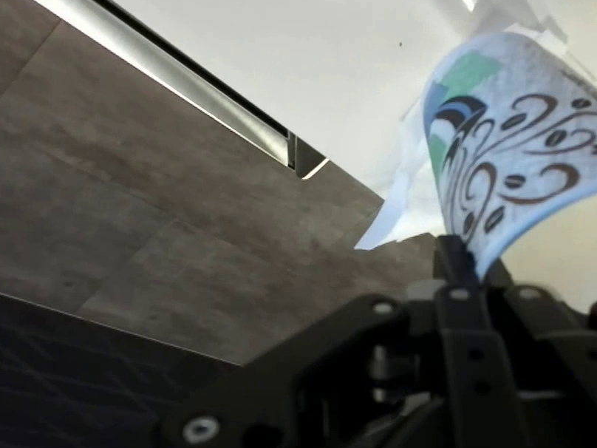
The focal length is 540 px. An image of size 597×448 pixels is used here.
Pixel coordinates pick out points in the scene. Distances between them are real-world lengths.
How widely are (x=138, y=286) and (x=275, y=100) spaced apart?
56.20 inches

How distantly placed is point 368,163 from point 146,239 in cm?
125.6

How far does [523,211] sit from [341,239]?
156.1cm

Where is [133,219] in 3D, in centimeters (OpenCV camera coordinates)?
(-41.8, -1.3, 145.4)

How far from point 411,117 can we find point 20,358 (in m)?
1.503

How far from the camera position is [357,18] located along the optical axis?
0.876 feet

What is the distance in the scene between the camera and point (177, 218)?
4.856 feet

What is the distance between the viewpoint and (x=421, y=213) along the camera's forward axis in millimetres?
301

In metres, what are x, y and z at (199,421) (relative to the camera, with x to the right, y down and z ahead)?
(-0.016, 0.031, 0.089)

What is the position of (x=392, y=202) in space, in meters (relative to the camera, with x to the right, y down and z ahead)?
(0.057, -0.013, 0.323)

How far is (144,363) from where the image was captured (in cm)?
177.4

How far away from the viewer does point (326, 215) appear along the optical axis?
1.602 meters

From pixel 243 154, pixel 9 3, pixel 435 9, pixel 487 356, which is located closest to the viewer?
pixel 487 356

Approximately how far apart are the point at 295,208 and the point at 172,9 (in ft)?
4.293

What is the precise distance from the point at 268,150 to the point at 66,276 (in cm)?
133.4

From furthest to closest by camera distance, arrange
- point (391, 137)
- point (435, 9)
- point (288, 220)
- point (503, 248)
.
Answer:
point (288, 220) → point (391, 137) → point (435, 9) → point (503, 248)

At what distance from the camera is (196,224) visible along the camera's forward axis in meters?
1.510

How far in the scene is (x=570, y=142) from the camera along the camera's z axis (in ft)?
0.440

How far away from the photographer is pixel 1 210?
1.357 metres

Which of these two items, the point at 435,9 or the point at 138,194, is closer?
the point at 435,9

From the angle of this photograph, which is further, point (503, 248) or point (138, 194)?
point (138, 194)

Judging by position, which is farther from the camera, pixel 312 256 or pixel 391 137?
pixel 312 256

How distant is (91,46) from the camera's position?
1139mm
